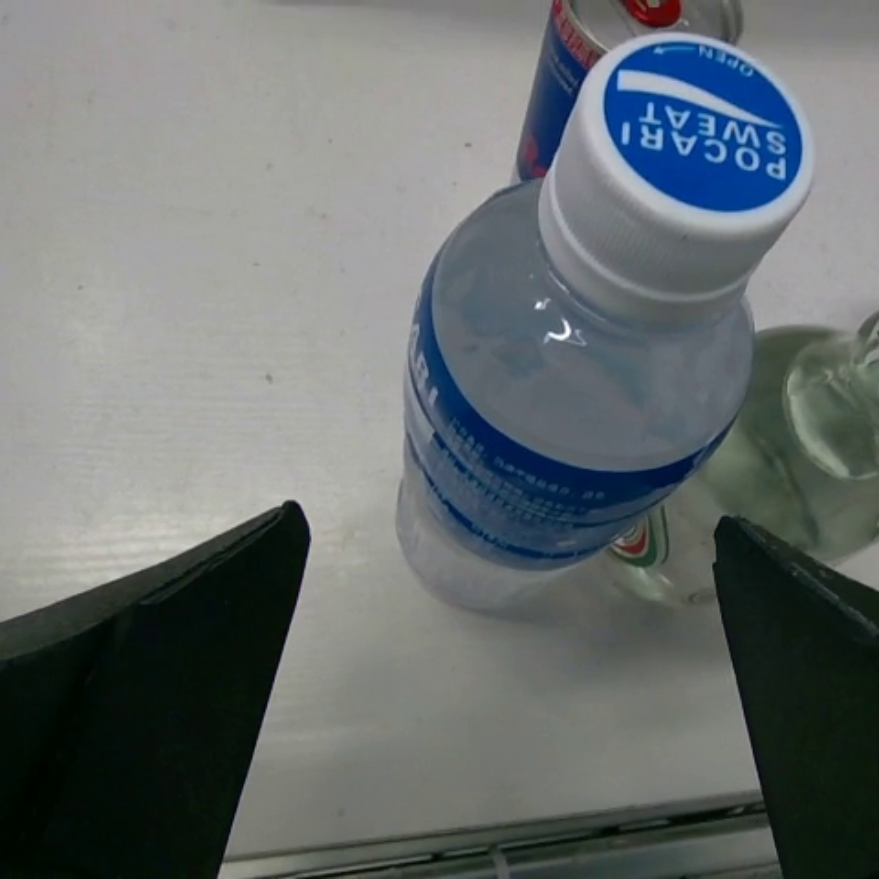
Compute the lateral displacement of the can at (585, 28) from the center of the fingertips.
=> Right 17 millimeters.
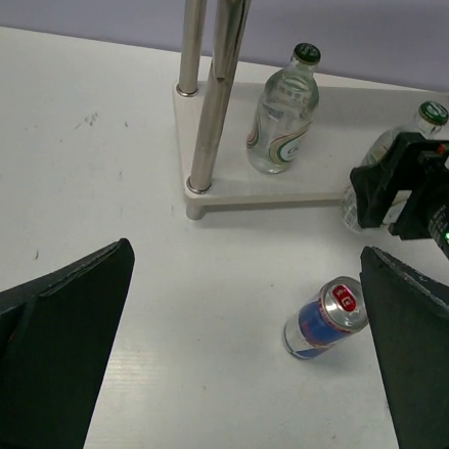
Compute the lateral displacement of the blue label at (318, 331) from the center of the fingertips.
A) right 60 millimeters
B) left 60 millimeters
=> A
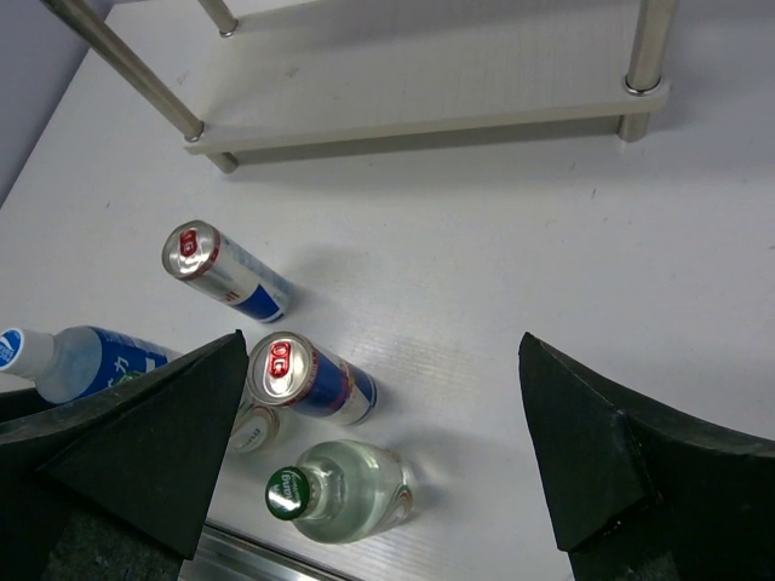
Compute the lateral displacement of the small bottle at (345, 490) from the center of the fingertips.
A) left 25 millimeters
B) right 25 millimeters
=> A
